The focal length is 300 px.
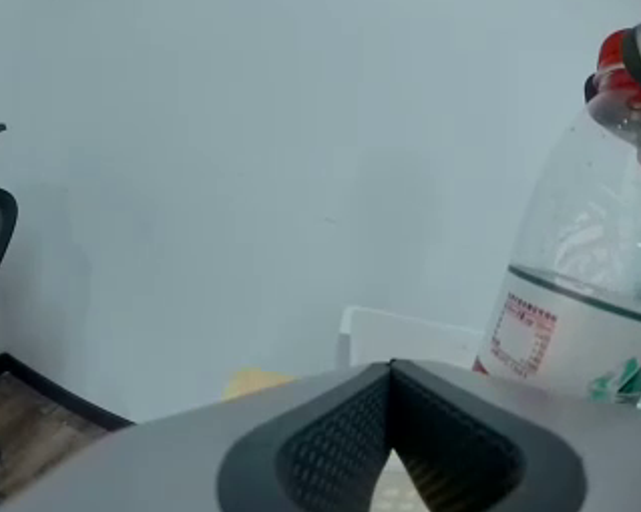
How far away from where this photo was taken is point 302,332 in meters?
0.927

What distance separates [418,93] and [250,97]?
481mm

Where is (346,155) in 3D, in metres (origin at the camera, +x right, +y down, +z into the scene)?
(0.066, -0.276, 0.801)

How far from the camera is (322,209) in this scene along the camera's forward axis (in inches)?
33.05

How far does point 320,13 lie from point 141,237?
33.67 inches

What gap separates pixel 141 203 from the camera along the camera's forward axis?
2.896ft

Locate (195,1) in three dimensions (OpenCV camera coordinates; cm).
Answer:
(-42.6, -75.3, 73.2)

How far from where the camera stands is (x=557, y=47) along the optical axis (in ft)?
2.129

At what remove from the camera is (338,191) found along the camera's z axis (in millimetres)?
825

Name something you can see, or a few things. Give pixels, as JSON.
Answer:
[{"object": "bottle", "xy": [603, 270]}]

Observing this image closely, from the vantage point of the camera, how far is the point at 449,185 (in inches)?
31.24

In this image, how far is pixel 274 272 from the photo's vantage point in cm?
89.1

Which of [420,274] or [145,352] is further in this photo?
[145,352]

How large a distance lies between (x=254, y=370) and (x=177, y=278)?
0.475 metres

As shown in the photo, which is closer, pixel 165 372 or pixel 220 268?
pixel 220 268

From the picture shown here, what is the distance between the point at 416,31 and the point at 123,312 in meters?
1.279

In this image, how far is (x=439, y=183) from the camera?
0.795 metres

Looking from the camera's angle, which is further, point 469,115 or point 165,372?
point 165,372
